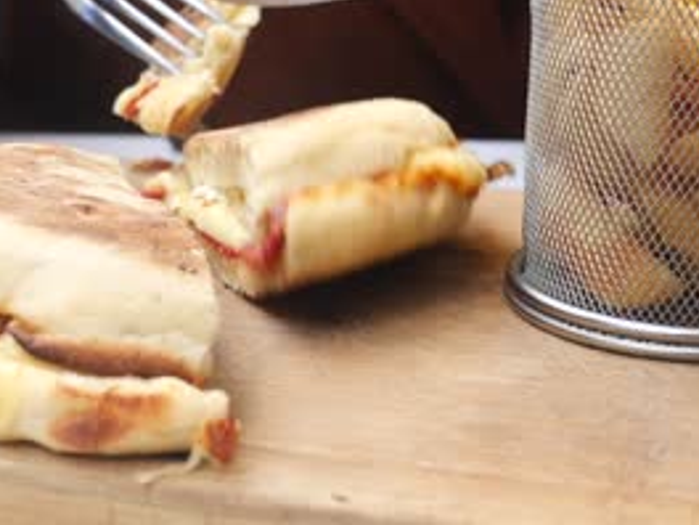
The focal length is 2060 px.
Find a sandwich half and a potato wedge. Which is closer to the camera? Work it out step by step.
Sandwich half: at (35, 308), depth: about 47.3 cm
Potato wedge: at (605, 250), depth: about 53.8 cm
Depths: 47.3 < 53.8
Closer: sandwich half
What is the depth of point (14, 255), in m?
0.482
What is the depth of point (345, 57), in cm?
85.2
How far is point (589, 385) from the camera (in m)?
0.502
